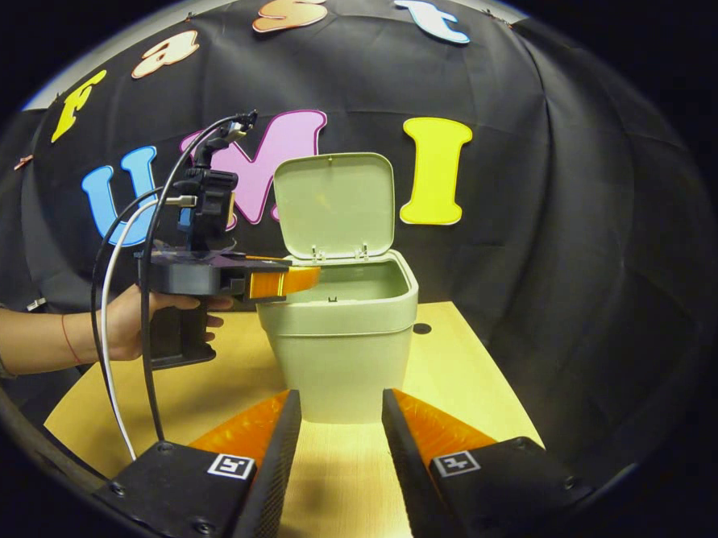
The spot at pixel 211,448 has a depth from the camera of 2.7 inches.
Looking at the spot at pixel 520,267 and the spot at pixel 132,200, what sits nearer the lens is the spot at pixel 132,200.
The distance from the camera to the spot at pixel 437,266 minus the distance to the spot at pixel 264,179 comes out to 6.9 inches.
The spot at pixel 264,179 and the spot at pixel 437,266 are 19.8 inches apart.
Seen from the camera, the spot at pixel 487,415 lies at a depth of 14.0 inches.
Looking through the camera, the spot at pixel 304,254 is about 17.9 inches away.
